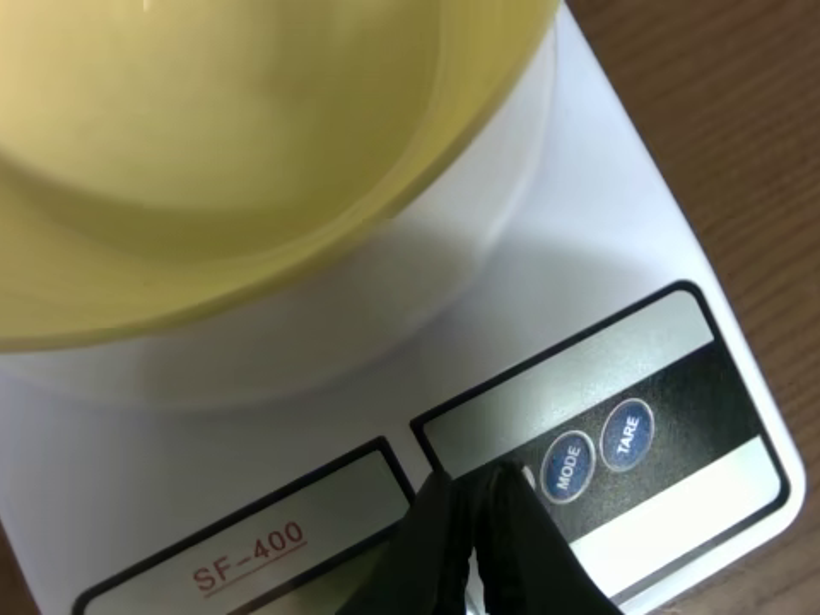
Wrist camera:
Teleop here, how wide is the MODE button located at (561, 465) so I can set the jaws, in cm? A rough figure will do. About 1 cm, judging by the image.
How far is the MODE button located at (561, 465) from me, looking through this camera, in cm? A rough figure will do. 12 cm or so.
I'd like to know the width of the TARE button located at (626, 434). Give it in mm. Just about 11 mm.
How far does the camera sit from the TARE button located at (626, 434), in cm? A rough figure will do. Estimated at 12 cm.
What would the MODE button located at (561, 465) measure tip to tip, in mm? I'd guess 14 mm.
